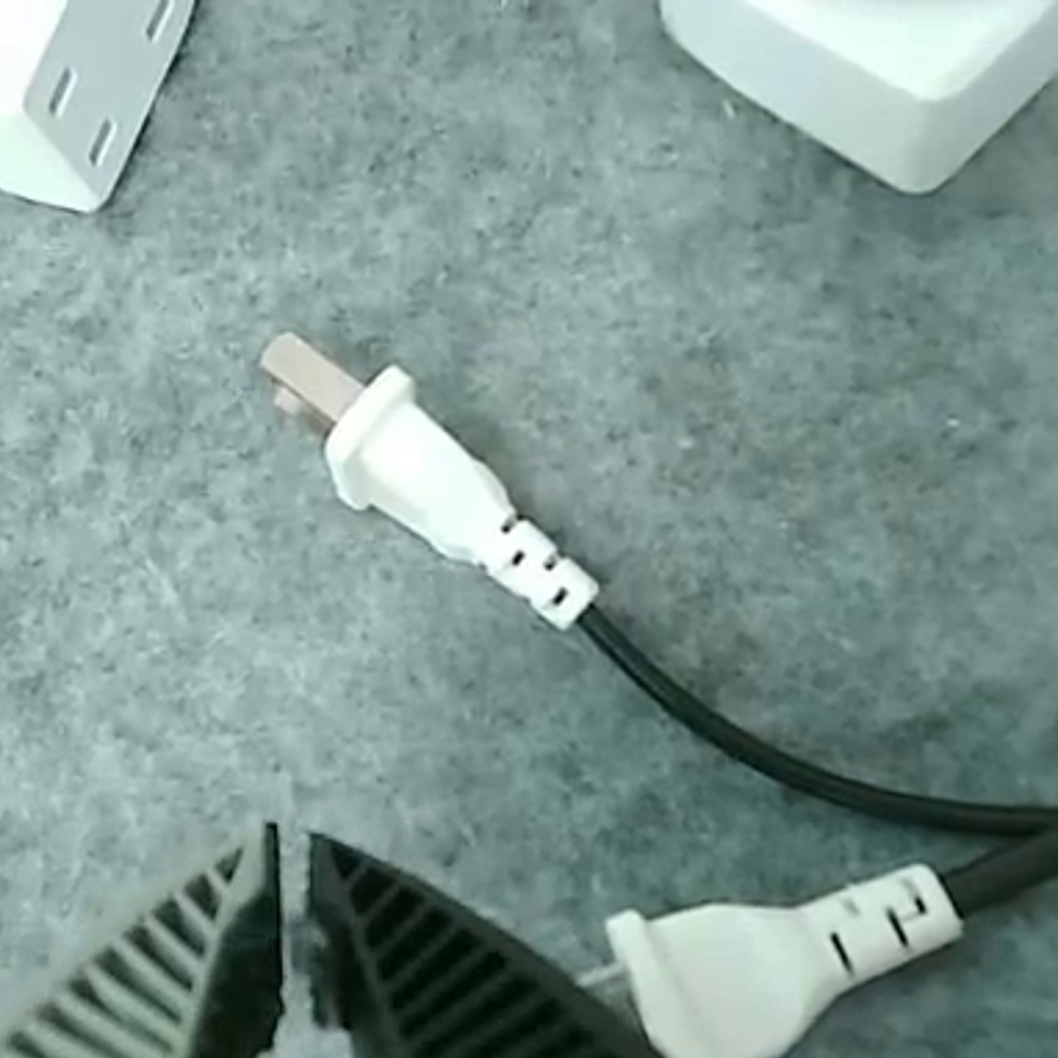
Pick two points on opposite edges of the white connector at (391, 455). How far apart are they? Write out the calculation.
True size ≈ 4.4 cm
Opposite edges: (282, 335), (540, 617)
Size in the image = √((540 − 282)² + (617 − 335)²) = 382 px
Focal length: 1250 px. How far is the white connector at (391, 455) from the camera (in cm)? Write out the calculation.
Distance from the camera = focal length × true size ÷ size in the image = 1250 × 4.4 ÷ 382 = 14.4 cm
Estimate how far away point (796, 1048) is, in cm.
13.7
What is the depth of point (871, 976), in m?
0.137
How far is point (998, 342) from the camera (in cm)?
14.2
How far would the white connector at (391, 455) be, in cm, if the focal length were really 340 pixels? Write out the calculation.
Distance from the camera = focal length × true size ÷ size in the image = 340 × 4.4 ÷ 382 = 3.9 cm
